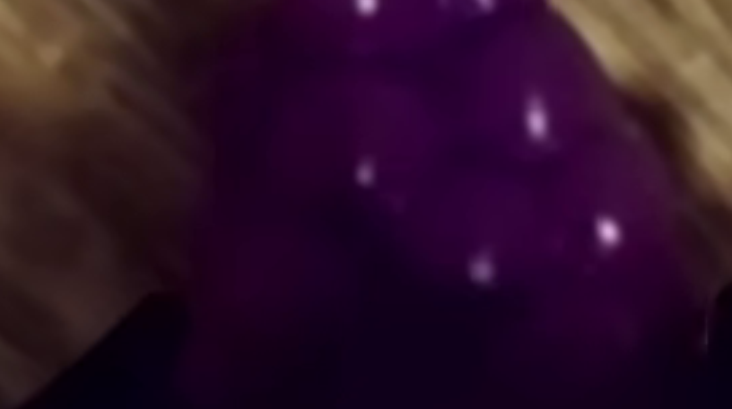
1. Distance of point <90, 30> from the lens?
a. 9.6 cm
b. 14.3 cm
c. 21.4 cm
b.
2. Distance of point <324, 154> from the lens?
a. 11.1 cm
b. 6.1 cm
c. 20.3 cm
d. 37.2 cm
a.
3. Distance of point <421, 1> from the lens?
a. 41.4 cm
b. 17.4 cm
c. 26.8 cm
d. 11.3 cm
d.
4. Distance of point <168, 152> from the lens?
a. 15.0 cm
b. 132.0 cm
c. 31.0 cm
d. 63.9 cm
a.
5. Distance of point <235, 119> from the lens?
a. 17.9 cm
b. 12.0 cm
b.
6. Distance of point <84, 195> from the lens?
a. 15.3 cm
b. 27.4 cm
a.
